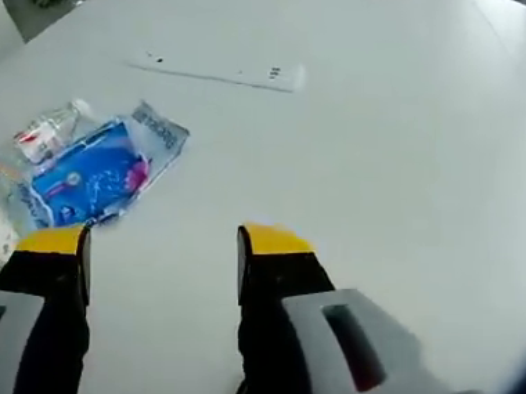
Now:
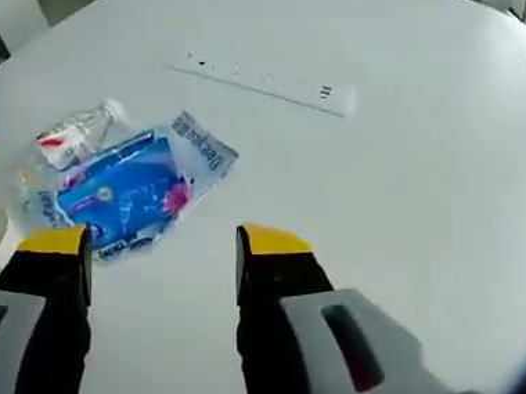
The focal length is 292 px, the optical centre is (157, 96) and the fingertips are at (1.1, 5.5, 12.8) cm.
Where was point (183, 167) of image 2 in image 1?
[140, 148]
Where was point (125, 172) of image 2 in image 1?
[90, 157]
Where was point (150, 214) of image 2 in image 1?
[114, 193]
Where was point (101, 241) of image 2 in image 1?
[73, 219]
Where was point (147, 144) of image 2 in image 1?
[109, 131]
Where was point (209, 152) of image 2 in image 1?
[165, 134]
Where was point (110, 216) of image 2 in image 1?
[79, 198]
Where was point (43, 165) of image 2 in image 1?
[21, 160]
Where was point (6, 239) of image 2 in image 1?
out of view
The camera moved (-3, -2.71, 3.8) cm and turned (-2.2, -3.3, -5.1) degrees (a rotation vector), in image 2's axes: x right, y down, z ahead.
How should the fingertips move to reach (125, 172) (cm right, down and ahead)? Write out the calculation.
Same point in image 1: (90, 157)
Lens distortion: small
Without the rotation = (90, 157) rotated by (2.2, 3.3, 5.1) degrees = (103, 139)
Disparity in y = 139 - 172 = -33 px
Pixels from centre = 139 - 96 = 43 px
Depth = (focal length * move down - pixels from centre * move ahead) / disparity = (292 * (-2.71) - 43 * 3.8) / (-33) = (-791.32 - 163.4) / (-33) = -954.72 / (-33) = 28.9 cm
Right of the camera ~ -3.3 cm
Down from the camera ~ 7.7 cm
From the fingertips = (right, down, depth) - fingertips = (-3.3, 7.7, 28.9) - (1.1, 5.5, 12.8) = (-4.4, 2.2, 16.1) cm
Would closing now pinch that exact spot? no
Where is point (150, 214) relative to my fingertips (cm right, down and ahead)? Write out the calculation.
Same point in image 1: (114, 193)
Lens distortion: too large to triangulate
Depth ~ 26.6 cm
Right of the camera ~ -0.7 cm
Down from the camera ~ 11.5 cm
From the fingertips = (right, down, depth) - fingertips = (-0.7, 11.5, 26.6) - (1.1, 5.5, 12.8) = (-1.8, 6.0, 13.8) cm
Would closing now pinch that exact spot? no
